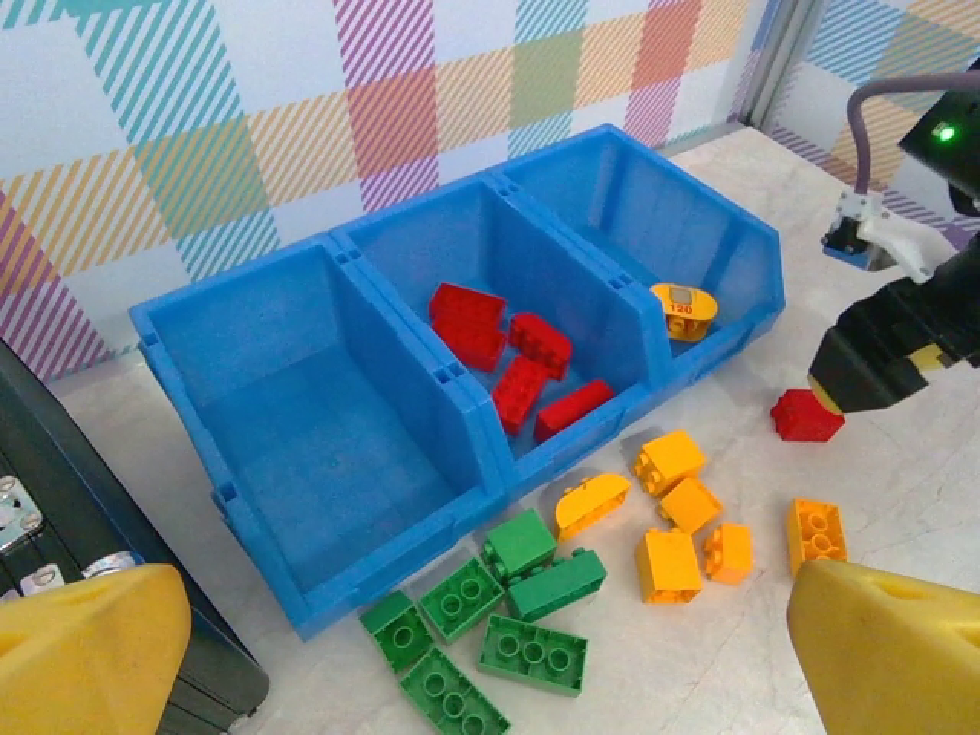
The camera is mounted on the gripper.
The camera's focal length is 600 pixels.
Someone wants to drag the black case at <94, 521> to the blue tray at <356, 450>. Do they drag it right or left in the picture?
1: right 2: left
1
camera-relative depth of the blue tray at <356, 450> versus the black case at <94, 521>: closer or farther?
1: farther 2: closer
1
